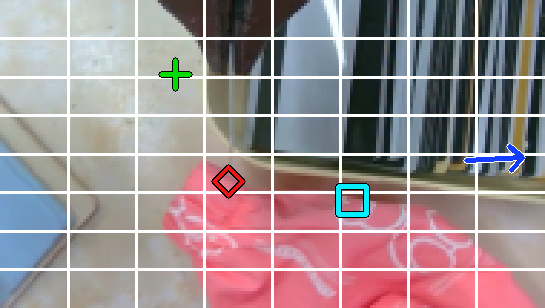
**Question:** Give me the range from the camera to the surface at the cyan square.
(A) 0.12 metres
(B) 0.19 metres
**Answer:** B

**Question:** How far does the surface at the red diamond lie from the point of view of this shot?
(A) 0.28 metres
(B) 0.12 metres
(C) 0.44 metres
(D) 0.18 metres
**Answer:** D

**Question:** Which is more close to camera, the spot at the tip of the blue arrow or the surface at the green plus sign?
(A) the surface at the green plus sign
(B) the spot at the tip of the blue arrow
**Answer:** B

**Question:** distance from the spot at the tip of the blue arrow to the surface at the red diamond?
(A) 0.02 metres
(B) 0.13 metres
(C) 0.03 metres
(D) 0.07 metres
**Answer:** B

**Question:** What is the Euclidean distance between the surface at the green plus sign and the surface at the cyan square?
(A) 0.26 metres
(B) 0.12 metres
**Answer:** B

